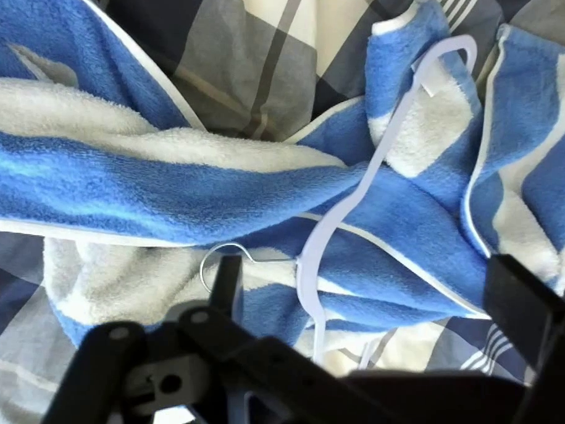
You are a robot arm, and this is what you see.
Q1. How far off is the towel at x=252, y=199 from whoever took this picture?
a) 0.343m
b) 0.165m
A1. a

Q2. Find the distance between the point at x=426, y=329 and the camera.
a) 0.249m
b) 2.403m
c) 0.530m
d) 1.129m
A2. c

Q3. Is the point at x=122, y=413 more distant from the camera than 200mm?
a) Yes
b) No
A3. b

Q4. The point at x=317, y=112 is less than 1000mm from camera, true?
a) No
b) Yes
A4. b

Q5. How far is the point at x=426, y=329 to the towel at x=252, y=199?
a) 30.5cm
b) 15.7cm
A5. a

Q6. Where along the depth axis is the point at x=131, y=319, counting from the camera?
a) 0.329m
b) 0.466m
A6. a

